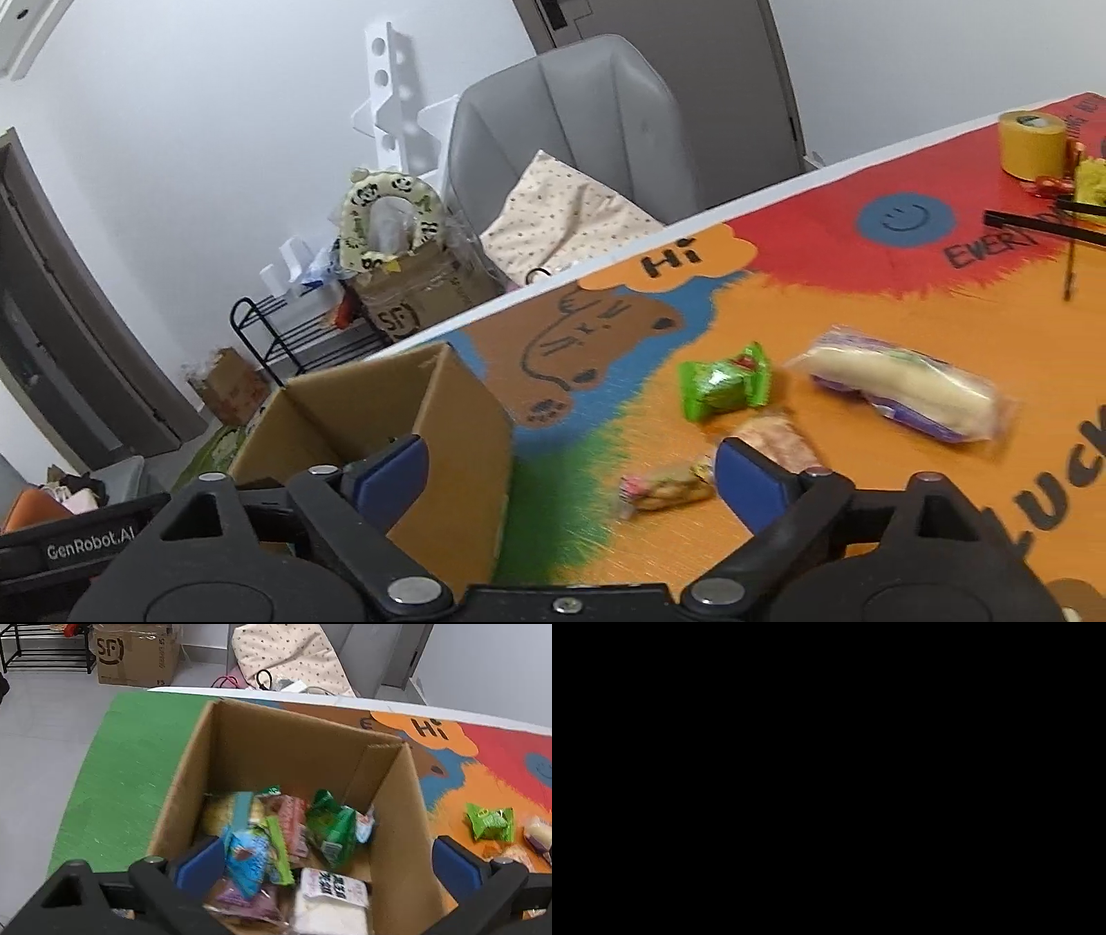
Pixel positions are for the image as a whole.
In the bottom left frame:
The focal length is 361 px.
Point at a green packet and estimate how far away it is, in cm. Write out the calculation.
Location: (333, 826)
Edge pixels: (307, 814), (355, 848)
Span in pixels = sqrt((355 - 307)**2 + (848 - 814)**2) = 59 px
Actual span ~ 4.4 cm
Distance from the camera = focal length * actual span / span in pixels = 361 * 4.4 / 59 = 26.9 cm
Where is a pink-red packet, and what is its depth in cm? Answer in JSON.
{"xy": [292, 824], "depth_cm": 27.4}
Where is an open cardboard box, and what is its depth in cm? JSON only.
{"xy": [401, 819], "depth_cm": 24.7}
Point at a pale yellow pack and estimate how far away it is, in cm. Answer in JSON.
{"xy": [220, 814], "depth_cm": 25.7}
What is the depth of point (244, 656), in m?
0.861
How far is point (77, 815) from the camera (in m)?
0.251
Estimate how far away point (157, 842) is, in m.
0.153
